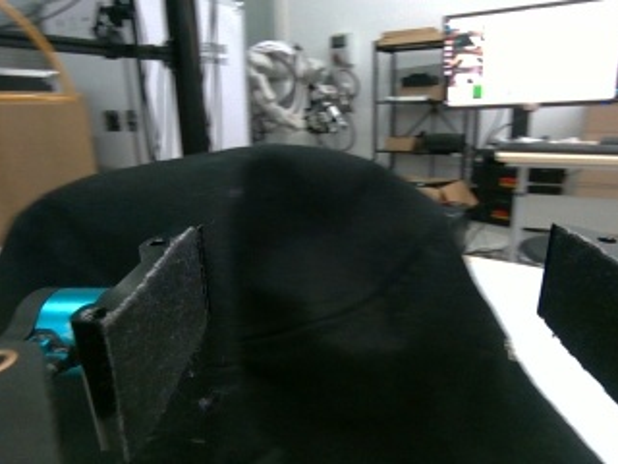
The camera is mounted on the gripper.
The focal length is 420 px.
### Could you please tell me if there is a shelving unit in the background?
Yes, a dark shelving unit stands against the back wall.

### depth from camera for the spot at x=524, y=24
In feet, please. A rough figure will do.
5 feet.

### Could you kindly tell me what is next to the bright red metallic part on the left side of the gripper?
That metallic part is blue, not red; a black gripper jaw is beside it.

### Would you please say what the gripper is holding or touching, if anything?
A large piece of black fabric is between the jaws, though it isn't clear whether they are gripping it.

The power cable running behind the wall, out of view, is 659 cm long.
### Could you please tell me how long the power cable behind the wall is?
659 cm

